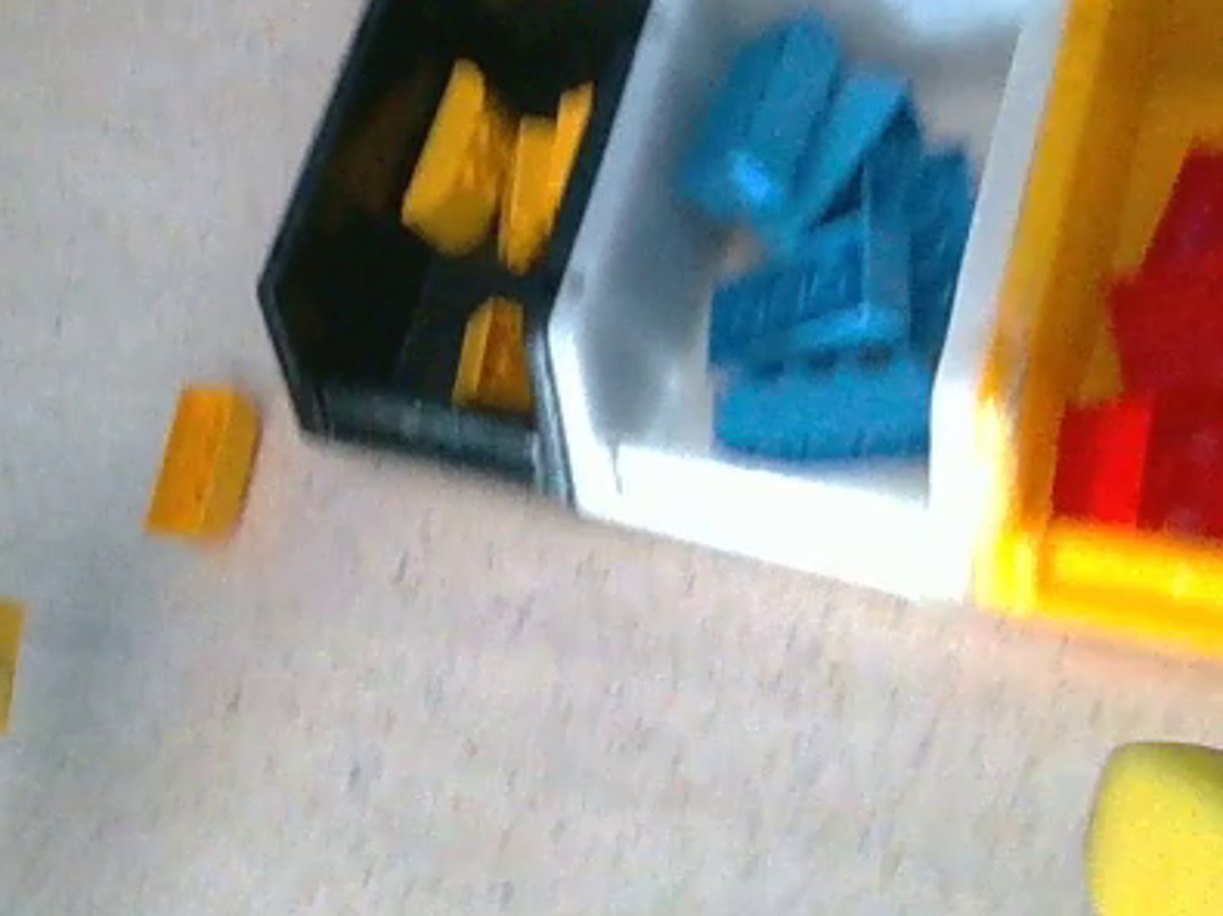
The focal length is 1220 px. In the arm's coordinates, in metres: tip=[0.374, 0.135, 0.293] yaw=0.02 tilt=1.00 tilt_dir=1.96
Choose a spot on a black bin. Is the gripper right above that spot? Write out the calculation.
Black bin: at (400, 224)
Spot straight below the gripper: (1024, 889)
Gap right in the image ~ -0.173 m
Gap up in the image ~ 0.239 m
Image right, in the arm's axes = (cos(yaw), sin(yaw)) = (cos(0.02), sin(0.02)) = (1.000, 0.020)
Image up, in the arm's axes = (-sin(yaw), cos(yaw)) = (-0.020, 1.000)
Move = gap right * image right + gap up * image up = -0.173 * (1.000, 0.020) + 0.239 * (-0.020, 1.000) = (-0.178, 0.236) m
Goal = tip + move = (0.374, 0.135) + (-0.178, 0.236) = (0.196, 0.371) m
Distance to move = sqrt((-0.178)**2 + 0.236**2) = 0.296 m
Lined up (within 0.02 m)? 0.296 >= 0.02, so no
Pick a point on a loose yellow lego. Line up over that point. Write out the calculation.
Loose yellow lego: at (205, 459)
Spot straight below the gripper: (1024, 889)
Gap right in the image ~ -0.274 m
Gap up in the image ~ 0.167 m
Image right, in the arm's axes = (cos(yaw), sin(yaw)) = (cos(0.02), sin(0.02)) = (1.000, 0.020)
Image up, in the arm's axes = (-sin(yaw), cos(yaw)) = (-0.020, 1.000)
Move = gap right * image right + gap up * image up = -0.274 * (1.000, 0.020) + 0.167 * (-0.020, 1.000) = (-0.277, 0.162) m
Goal = tip + move = (0.374, 0.135) + (-0.277, 0.162) = (0.097, 0.297) m
Distance to move = sqrt((-0.277)**2 + 0.162**2) = 0.321 m
Lined up before moving (within 0.02 m)? 0.321 >= 0.02, so no
